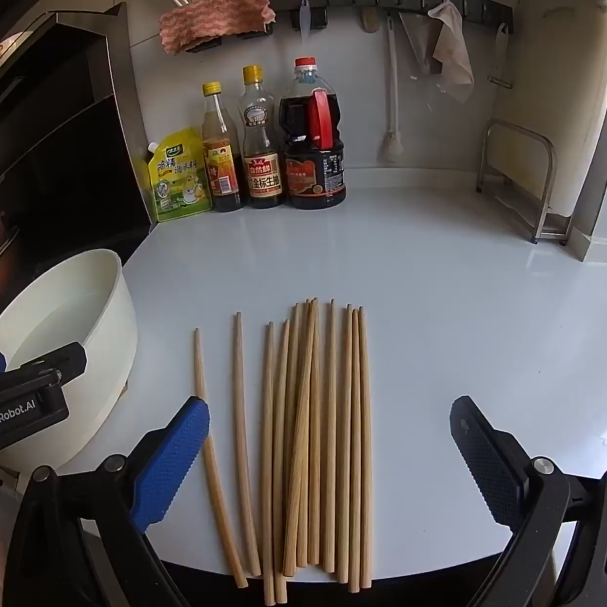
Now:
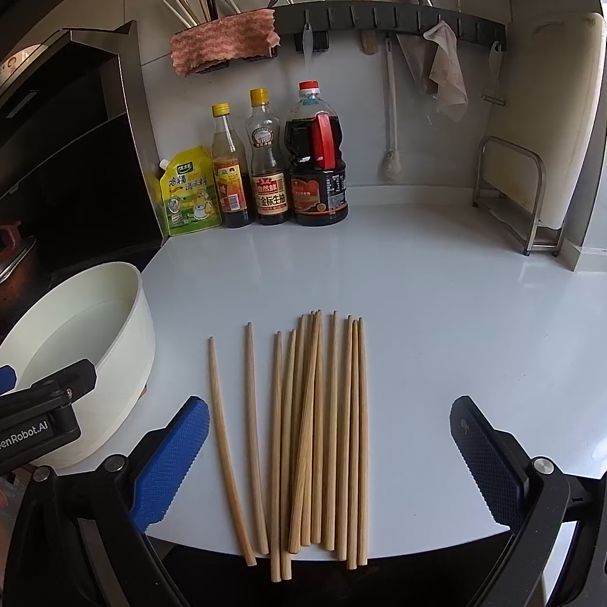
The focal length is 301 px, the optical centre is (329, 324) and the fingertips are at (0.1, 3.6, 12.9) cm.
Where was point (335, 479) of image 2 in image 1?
[334, 491]
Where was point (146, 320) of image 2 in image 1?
[127, 309]
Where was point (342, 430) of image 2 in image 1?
[342, 435]
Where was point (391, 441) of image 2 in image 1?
[395, 448]
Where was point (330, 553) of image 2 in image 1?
[330, 575]
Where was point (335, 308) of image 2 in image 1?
[333, 296]
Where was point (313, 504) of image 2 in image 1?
[310, 519]
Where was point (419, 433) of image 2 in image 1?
[423, 437]
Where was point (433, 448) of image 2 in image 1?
[436, 455]
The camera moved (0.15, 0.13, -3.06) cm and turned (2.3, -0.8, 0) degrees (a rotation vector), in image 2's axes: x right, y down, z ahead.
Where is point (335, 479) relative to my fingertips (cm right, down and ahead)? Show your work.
Same point in image 1: (334, 491)
Lens distortion: too large to triangulate
Estimated depth: about 19.7 cm
Right of the camera: about 0.4 cm
Down from the camera: about 11.3 cm
Offset = (right, down, depth) - fingertips = (0.4, 11.3, 19.7) - (0.1, 3.6, 12.9) = (0.3, 7.7, 6.8) cm
Between the fingers? no
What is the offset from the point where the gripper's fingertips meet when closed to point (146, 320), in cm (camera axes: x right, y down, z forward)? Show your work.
Same point in image 1: (127, 309)
Lens distortion: too large to triangulate
Estimated depth: about 26.9 cm
Right of the camera: about -19.0 cm
Down from the camera: about -0.4 cm
Offset = (right, down, depth) - fingertips = (-19.0, -0.4, 26.9) - (0.1, 3.6, 12.9) = (-19.1, -4.0, 14.0) cm
Between the fingers? no
